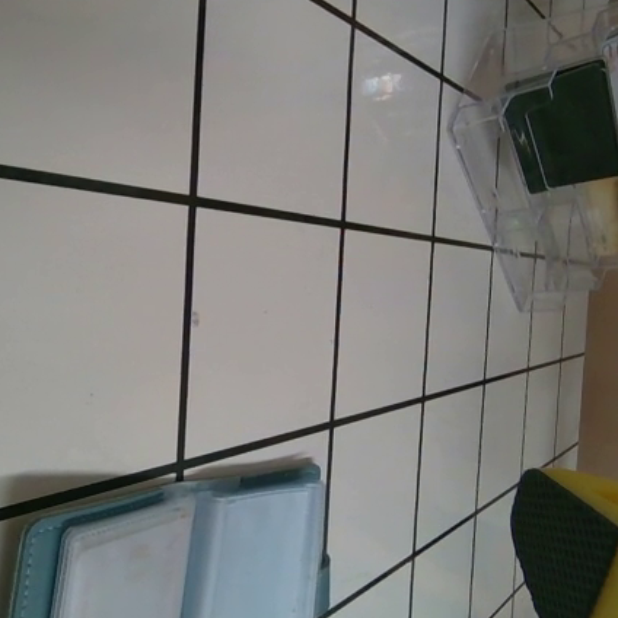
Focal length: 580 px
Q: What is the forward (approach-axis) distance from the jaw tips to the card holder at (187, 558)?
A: 7.1 cm
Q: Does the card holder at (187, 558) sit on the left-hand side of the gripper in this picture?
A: yes
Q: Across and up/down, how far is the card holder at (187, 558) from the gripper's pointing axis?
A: 1.6 cm to the left, then 10.7 cm down
